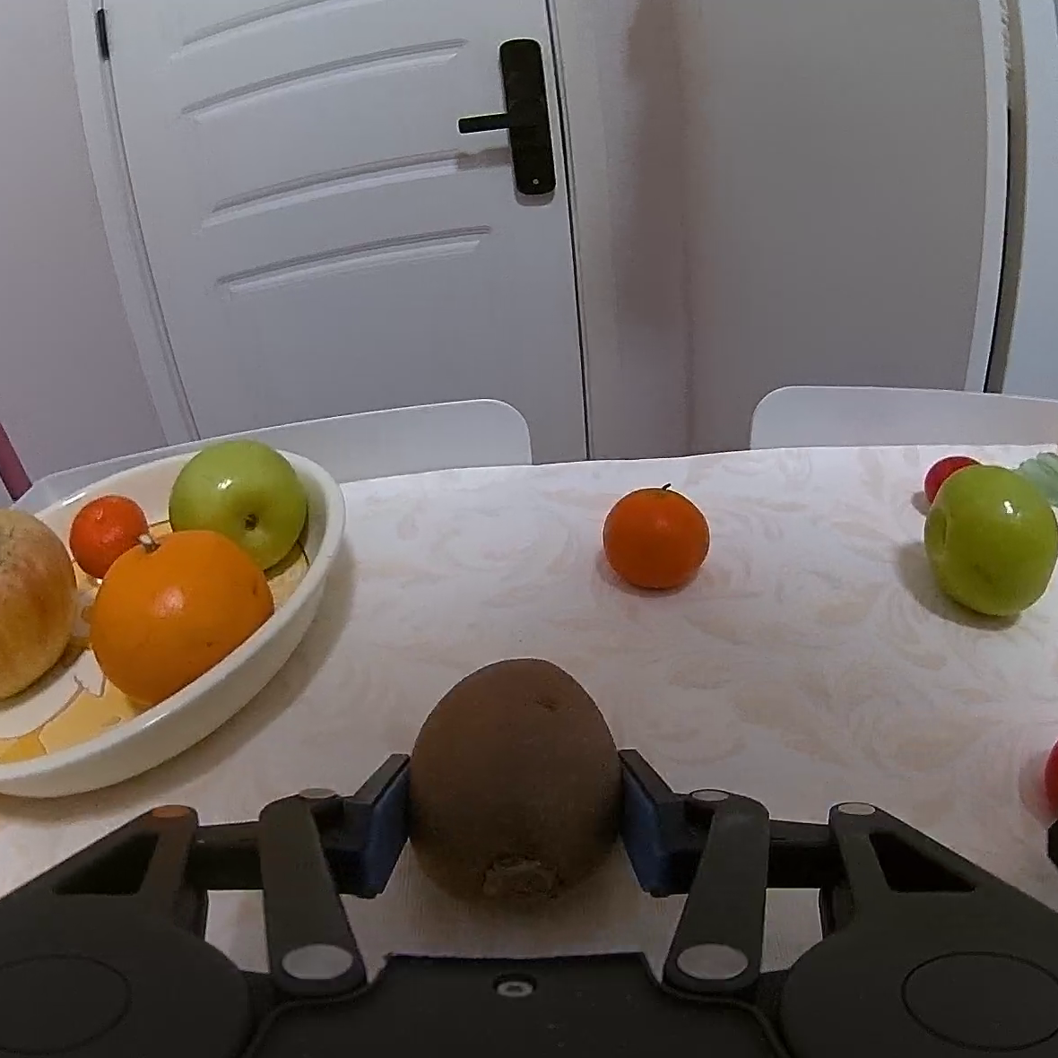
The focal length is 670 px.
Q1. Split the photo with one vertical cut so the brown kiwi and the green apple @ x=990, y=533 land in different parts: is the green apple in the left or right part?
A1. right

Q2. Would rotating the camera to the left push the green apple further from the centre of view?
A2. yes

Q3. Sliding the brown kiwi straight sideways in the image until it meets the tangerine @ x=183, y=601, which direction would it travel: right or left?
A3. left

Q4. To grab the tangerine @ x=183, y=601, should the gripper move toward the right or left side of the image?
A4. left

